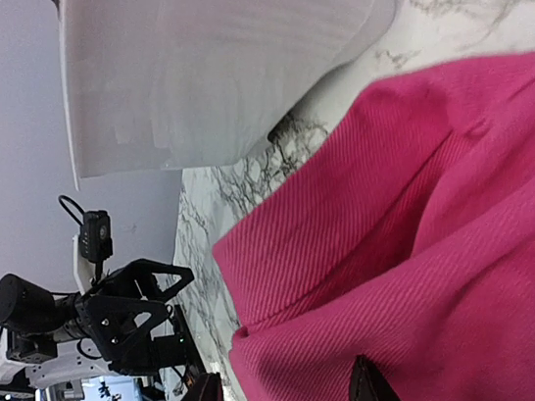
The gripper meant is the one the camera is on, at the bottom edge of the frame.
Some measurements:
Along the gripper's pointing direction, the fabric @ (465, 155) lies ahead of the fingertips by 0.047 metres.
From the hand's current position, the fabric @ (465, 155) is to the right.
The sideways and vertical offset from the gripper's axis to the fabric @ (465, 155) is 0.070 metres right and 0.060 metres up.
